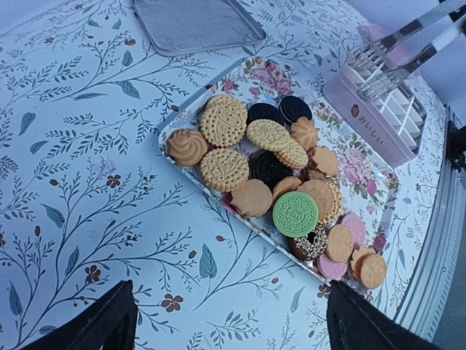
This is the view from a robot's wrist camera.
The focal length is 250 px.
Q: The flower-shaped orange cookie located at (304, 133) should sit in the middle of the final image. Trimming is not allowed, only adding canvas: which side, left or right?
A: right
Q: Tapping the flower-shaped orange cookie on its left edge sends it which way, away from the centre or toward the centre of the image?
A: away from the centre
